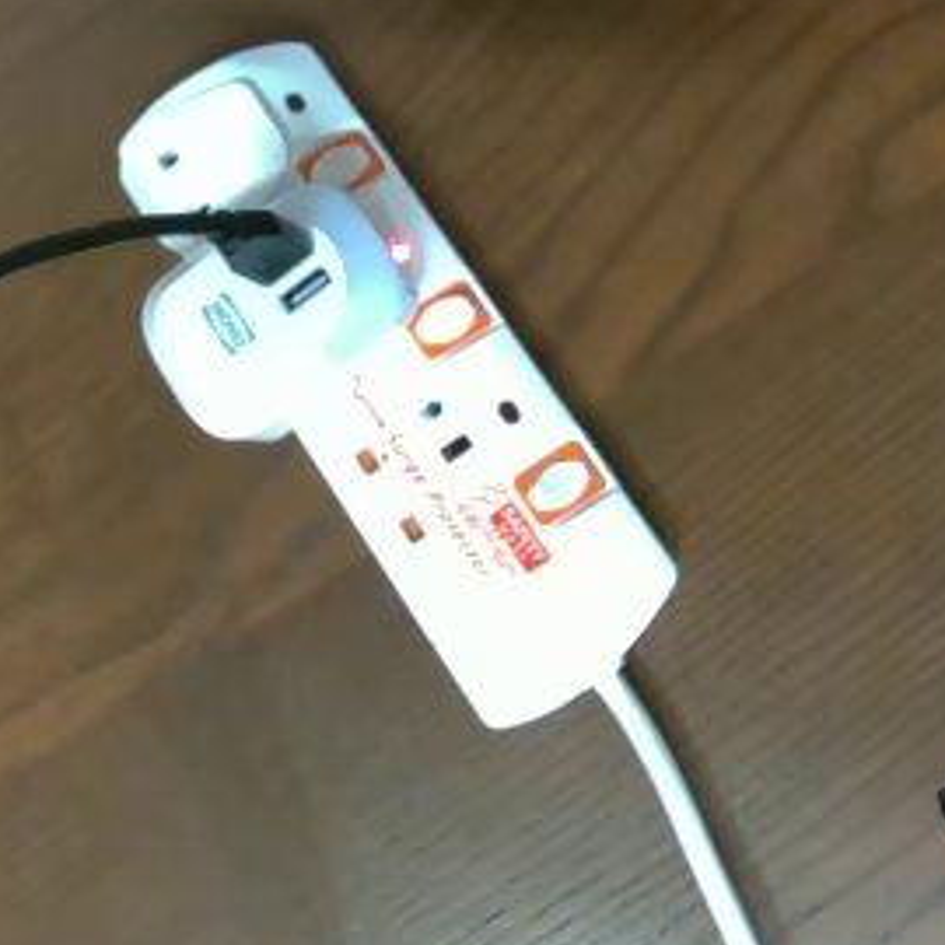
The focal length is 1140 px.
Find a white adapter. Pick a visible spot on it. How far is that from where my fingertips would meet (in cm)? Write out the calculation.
Where the fingertips would meet: pixel (361, 853), depth ≈ 9.5 cm
White adapter: pixel (362, 355), depth ≈ 31.2 cm
Forward = object depth - fingertip depth = 31.2 - 9.5 = 21.7 cm
Right of the fingertips ≈ 0.0 cm
Down from the fingertips ≈ -5.7 cm
Distance = √(forward² + right² + down²) = √(21.7² + 0.0² + (-5.7)²) = 22.4 cm
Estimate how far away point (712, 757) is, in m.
0.31
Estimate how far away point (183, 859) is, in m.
0.34
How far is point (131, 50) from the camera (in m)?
0.37
